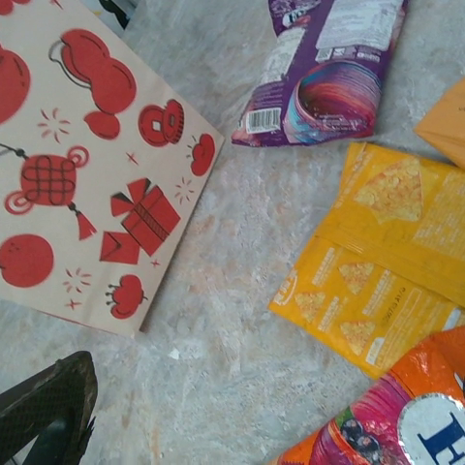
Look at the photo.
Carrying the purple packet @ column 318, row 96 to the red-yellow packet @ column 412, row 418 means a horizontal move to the right in the frame.
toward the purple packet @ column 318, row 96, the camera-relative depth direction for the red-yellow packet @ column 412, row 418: farther
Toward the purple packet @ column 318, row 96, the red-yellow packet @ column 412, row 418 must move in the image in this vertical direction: up.
